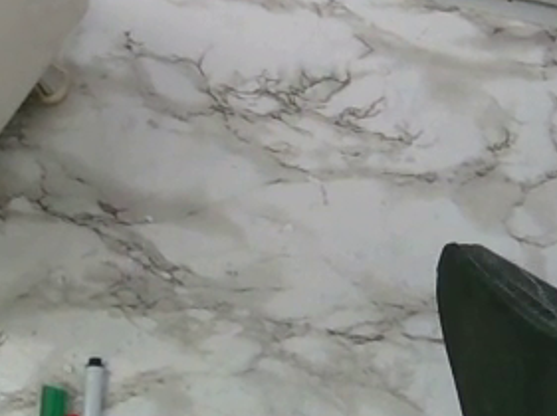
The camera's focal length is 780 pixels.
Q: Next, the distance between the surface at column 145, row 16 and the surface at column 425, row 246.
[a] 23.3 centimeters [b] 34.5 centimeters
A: a
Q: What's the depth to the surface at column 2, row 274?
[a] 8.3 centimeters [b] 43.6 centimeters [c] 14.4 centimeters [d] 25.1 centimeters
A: b
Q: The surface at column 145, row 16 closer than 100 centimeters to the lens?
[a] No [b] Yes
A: b
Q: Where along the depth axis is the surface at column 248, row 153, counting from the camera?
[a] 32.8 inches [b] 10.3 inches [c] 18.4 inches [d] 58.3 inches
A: c
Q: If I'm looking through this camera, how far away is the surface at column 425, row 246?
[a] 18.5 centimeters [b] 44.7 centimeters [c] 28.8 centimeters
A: b
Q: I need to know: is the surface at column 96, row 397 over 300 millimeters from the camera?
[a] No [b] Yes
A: b
